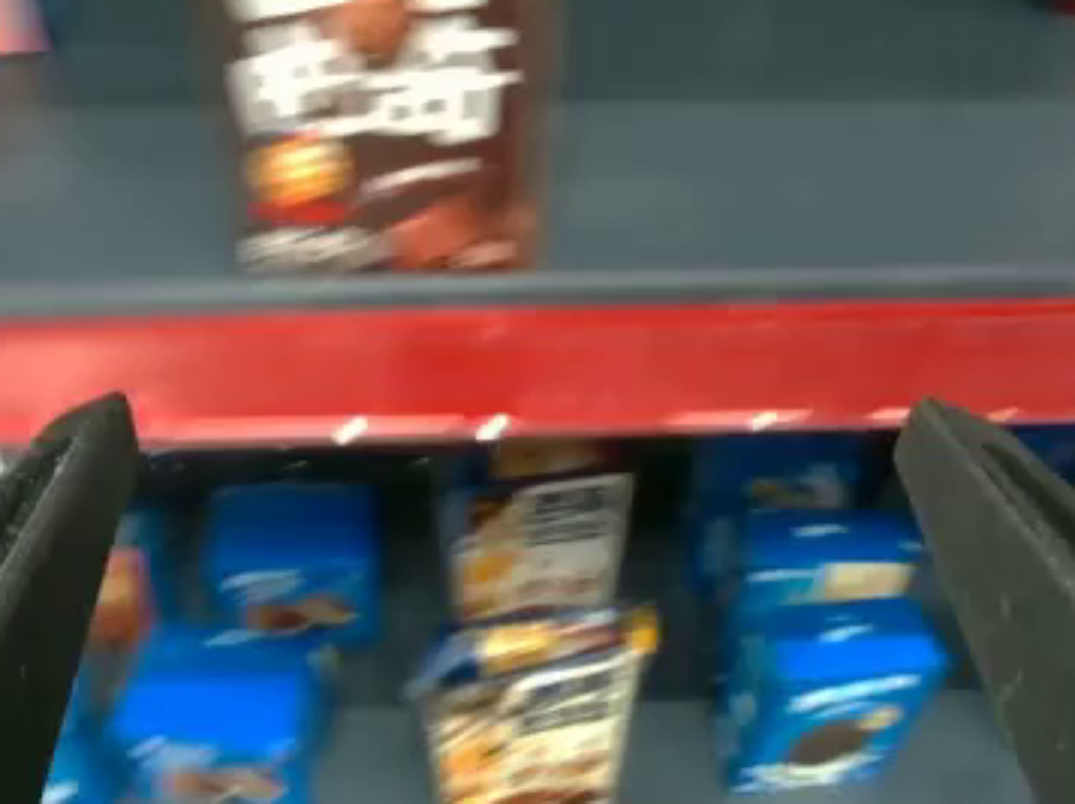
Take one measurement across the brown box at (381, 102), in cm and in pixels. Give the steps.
Real size ~ 9.3 cm
Edges: (230, 102), (534, 102)
Size in pixels = 534 - 230 = 304 px
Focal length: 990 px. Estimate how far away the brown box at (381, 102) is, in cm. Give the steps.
Depth = focal length * real size / size in pixels = 990 * 9.3 / 304 = 30.3 cm
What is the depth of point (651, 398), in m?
0.324
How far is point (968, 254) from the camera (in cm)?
32.0
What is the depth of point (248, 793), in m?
0.631
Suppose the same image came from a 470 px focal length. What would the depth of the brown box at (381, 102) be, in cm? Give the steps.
Depth = focal length * real size / size in pixels = 470 * 9.3 / 304 = 14.4 cm
